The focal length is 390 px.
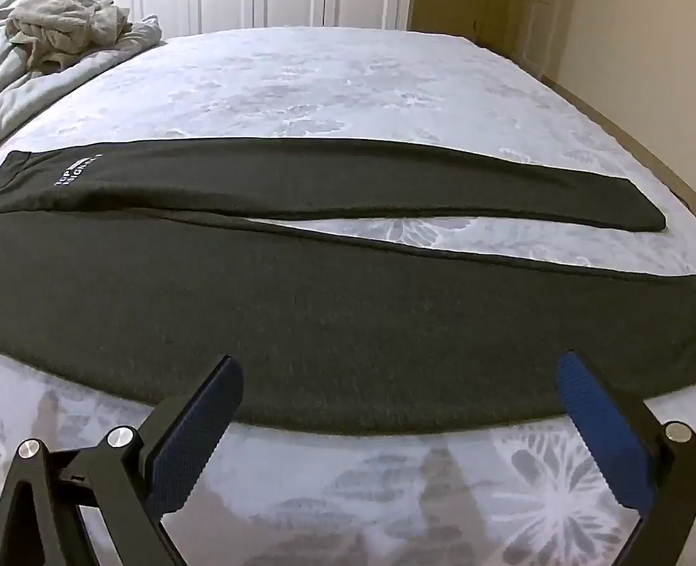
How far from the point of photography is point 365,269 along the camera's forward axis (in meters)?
0.285

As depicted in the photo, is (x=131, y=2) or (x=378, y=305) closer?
(x=378, y=305)

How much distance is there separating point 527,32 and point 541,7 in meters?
0.336

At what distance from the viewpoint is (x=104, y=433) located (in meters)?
0.184

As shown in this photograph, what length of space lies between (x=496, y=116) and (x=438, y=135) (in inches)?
6.32

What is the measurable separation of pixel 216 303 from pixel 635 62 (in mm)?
2407

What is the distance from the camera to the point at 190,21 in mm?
1797

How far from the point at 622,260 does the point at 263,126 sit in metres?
0.472

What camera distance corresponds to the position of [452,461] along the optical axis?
0.180 m

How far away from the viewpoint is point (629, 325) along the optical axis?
0.234 meters

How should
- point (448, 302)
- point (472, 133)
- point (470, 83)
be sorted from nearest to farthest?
point (448, 302) < point (472, 133) < point (470, 83)

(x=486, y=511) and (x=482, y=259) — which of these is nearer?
(x=486, y=511)

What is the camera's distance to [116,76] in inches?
33.31

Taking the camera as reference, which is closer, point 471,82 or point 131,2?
point 471,82

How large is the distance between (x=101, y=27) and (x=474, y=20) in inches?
156.39

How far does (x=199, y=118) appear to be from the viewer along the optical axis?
53.0cm

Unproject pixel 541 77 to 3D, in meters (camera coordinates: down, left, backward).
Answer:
(-1.697, -1.585, -2.571)

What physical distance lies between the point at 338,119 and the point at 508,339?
40.5cm

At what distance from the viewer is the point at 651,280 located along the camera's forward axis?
10.51 inches

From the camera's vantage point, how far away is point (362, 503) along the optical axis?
167 millimetres

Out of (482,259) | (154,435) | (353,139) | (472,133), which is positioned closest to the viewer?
(154,435)

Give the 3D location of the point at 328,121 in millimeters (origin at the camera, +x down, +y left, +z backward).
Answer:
(-224, 32, -507)

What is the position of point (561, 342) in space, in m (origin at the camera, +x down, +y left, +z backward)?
(0.044, -0.141, -0.229)
